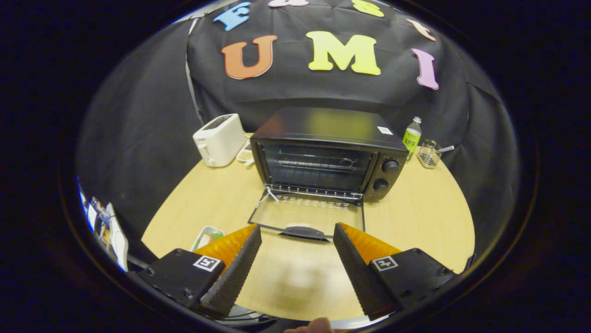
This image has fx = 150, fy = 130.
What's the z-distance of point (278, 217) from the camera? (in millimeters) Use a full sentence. From the viewpoint of this photo, point (278, 217) is 339mm away.
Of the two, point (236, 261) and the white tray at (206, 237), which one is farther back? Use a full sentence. Between point (236, 261) and the white tray at (206, 237), the one lying at greater depth is the white tray at (206, 237).
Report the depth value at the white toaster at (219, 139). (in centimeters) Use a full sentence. From the viewpoint of this photo, the white toaster at (219, 139) is 45.0cm away.
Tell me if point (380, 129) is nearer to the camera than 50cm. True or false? True
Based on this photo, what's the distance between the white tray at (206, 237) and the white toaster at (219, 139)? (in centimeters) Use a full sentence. Between the white tray at (206, 237) and the white toaster at (219, 139), the distance is 35.7cm.
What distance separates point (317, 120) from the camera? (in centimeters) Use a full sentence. In this image, the depth of point (317, 120) is roughly 35.2cm.
